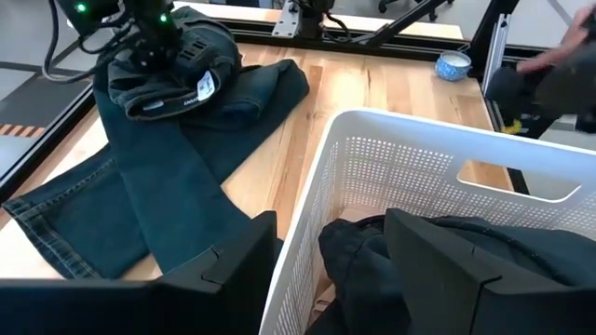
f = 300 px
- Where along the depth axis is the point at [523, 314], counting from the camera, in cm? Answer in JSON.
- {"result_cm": 4.7}
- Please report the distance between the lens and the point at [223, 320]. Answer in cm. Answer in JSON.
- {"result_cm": 5.6}
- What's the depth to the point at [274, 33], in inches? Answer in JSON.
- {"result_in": 28.3}
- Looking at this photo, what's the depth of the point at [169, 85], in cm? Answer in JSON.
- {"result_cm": 47.4}
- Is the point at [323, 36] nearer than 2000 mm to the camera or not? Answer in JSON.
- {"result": true}
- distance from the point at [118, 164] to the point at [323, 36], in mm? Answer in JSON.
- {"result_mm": 523}
